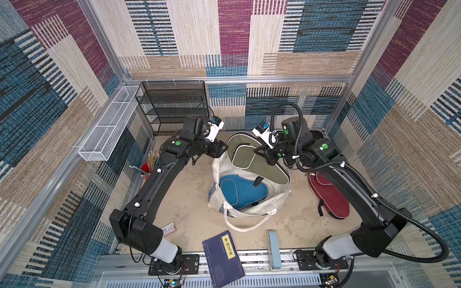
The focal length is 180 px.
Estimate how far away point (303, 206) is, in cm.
90.3
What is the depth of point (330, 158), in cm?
47.0
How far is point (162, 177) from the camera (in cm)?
47.0
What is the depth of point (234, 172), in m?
0.973
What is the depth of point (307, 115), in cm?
118.5
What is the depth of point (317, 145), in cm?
49.1
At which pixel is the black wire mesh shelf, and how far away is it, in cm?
(162, 99), 107.5 cm
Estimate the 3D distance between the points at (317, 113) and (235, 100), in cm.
54.0
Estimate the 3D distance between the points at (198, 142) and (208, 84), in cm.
50.9
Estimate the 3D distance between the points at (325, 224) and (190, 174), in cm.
72.6
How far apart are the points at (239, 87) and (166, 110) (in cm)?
47.0
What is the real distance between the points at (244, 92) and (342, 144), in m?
0.674
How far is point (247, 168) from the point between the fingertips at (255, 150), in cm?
10.4
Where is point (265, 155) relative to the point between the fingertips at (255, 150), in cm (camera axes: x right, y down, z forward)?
2.2, 1.4, -10.3
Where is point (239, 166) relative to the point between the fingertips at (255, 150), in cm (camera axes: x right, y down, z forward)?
-5.9, 6.8, 6.4
